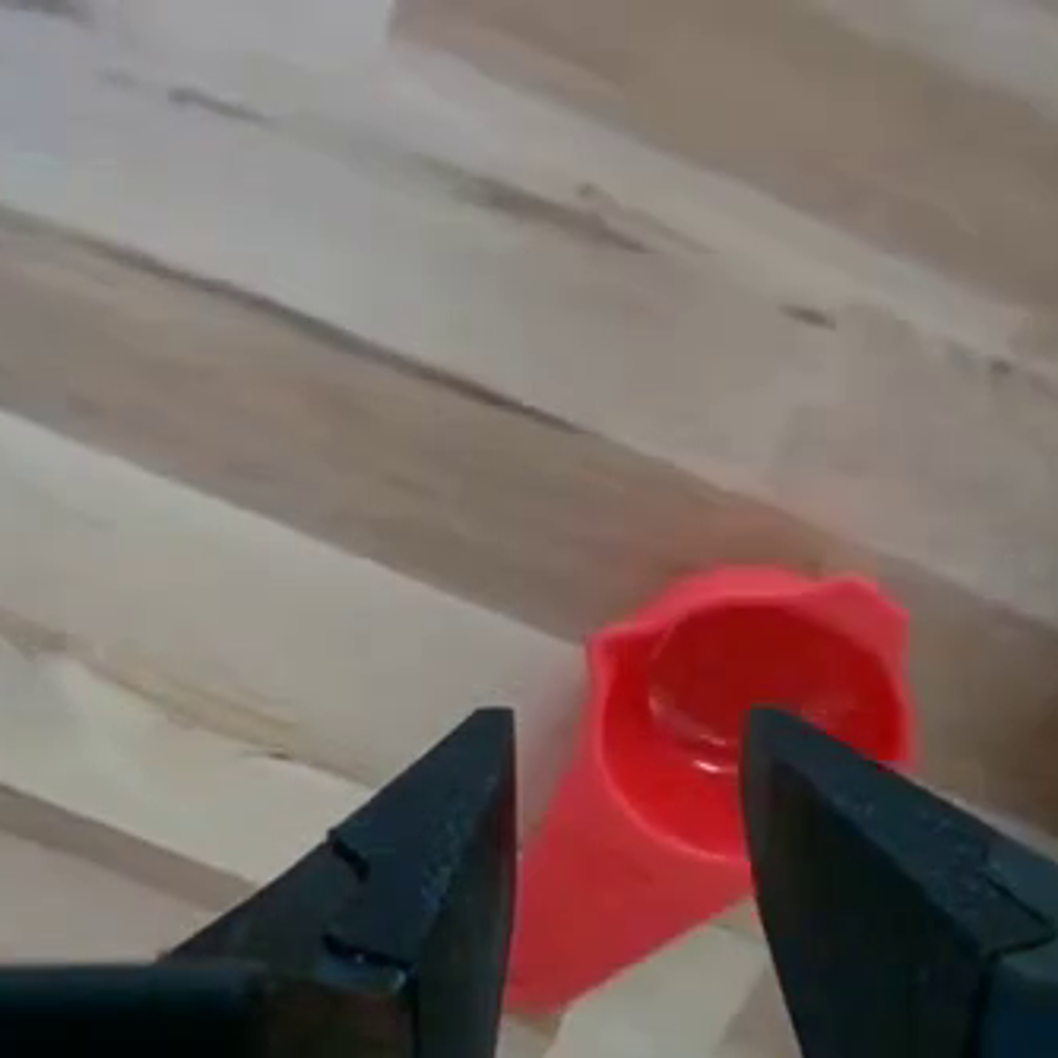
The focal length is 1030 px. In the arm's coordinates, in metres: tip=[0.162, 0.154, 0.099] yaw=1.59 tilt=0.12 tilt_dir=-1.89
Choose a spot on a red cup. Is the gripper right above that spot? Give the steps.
Red cup: pixel (758, 635)
Going straight down, the gripper lands at: (654, 495)
Gap right in the image ≈ 0.020 m
Gap up in the image ≈ -0.018 m
Image right, in the arm's axes = (cos(yaw), sin(yaw)) = (cos(1.59), sin(1.59)) = (-0.019, 1.000)
Image up, in the arm's axes = (-sin(yaw), cos(yaw)) = (-1.000, -0.019)
Move = gap right × image right + gap up × image up = 0.020 × (-0.019, 1.000) + (-0.018) × (-1.000, -0.019) = (0.018, 0.020) m
Target = tip + move = (0.162, 0.154) + (0.018, 0.020) = (0.180, 0.174) m
Distance to move = √(0.018² + 0.020²) = 0.027 m
Lined up (within 0.02 m)? 0.027 ≥ 0.02, so no
